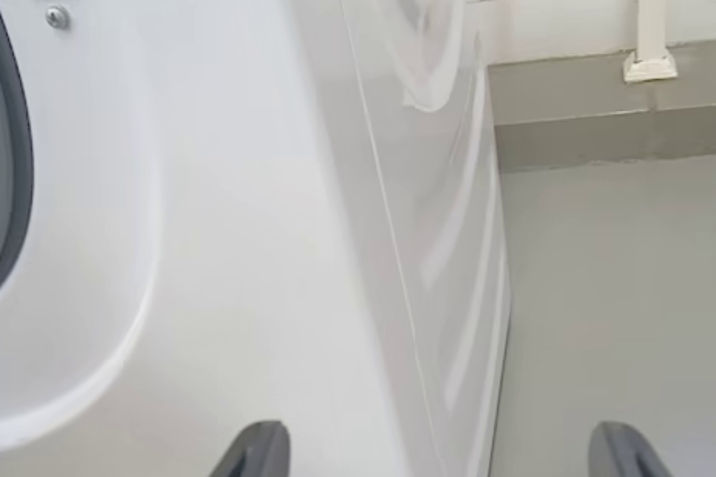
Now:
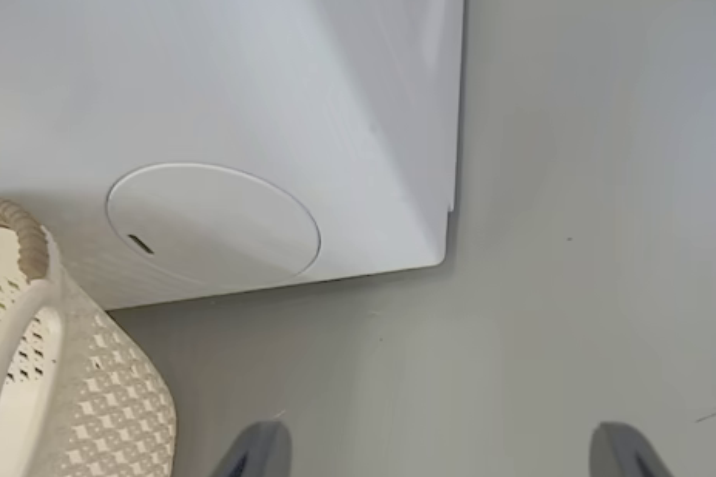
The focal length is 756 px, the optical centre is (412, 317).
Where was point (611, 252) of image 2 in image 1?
out of view
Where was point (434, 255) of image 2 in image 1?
out of view
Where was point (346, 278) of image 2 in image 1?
out of view
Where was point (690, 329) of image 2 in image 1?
out of view
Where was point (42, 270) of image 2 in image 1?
out of view
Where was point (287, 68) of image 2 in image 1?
out of view
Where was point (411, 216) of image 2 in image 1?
out of view
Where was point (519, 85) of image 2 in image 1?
out of view
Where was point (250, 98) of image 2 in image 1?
out of view
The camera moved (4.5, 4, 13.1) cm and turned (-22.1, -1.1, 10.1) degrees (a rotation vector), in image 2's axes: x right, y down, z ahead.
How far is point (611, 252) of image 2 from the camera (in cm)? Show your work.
In image 1: out of view, so can't triangulate
Estimated depth ≈ 39.7 cm
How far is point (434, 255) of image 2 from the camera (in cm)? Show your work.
In image 1: out of view, so can't triangulate
Estimated depth ≈ 39.8 cm
